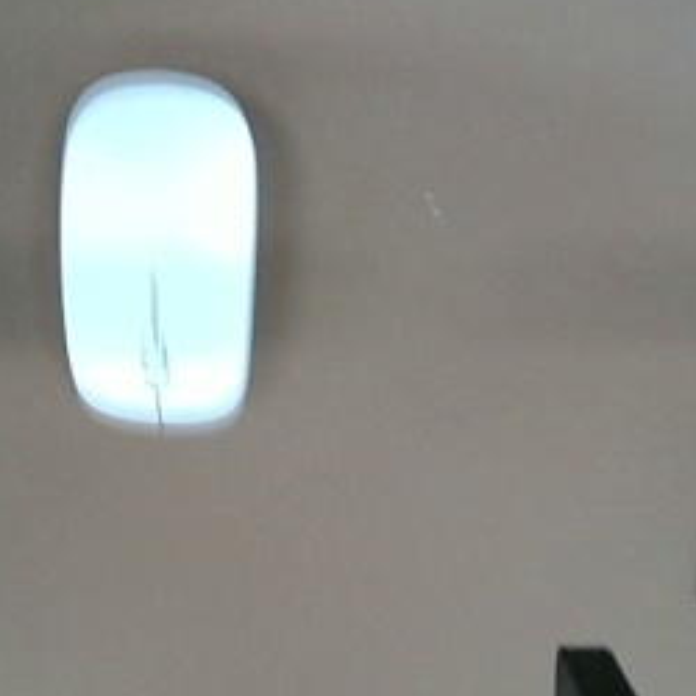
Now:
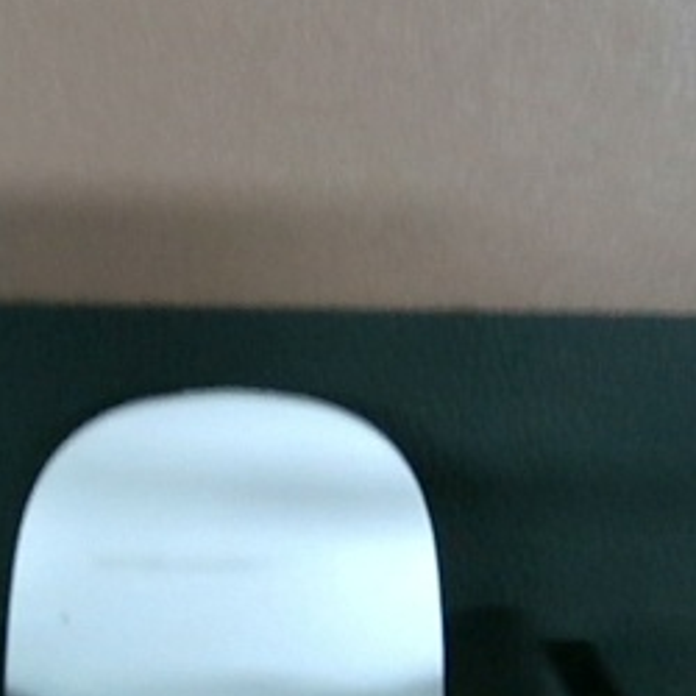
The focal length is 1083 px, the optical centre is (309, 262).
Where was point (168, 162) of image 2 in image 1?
out of view
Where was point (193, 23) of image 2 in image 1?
out of view
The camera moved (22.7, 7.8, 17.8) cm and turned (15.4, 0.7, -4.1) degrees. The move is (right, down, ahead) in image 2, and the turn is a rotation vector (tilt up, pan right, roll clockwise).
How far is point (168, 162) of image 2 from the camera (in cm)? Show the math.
Same point in image 1: out of view, so can't triangulate
Depth ≈ 15.2 cm
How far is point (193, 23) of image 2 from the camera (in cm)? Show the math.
Same point in image 1: out of view, so can't triangulate
Depth ≈ 15.0 cm
